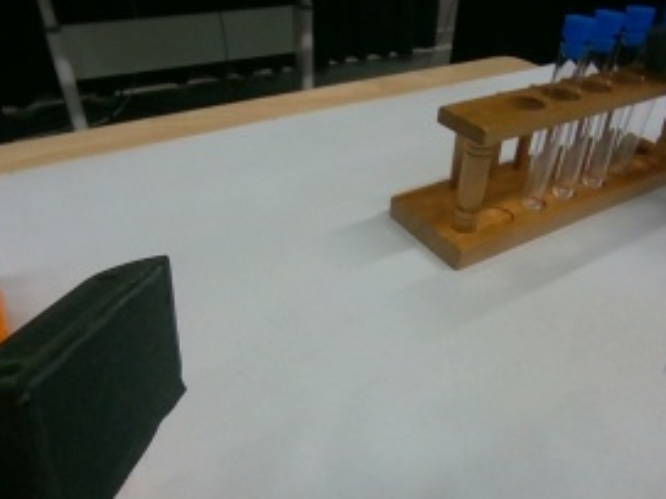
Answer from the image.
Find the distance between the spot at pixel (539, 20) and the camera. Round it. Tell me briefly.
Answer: The depth of the spot at pixel (539, 20) is 1.24 meters.
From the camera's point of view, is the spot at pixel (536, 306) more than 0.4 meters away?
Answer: No
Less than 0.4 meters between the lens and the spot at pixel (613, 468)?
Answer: Yes
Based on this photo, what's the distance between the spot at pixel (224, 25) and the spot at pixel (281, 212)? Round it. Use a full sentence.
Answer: Measured point to point, the spot at pixel (224, 25) and the spot at pixel (281, 212) are 1.57 meters apart.
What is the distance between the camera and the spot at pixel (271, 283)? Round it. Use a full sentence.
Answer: The picture puts the spot at pixel (271, 283) at a depth of 0.29 meters.
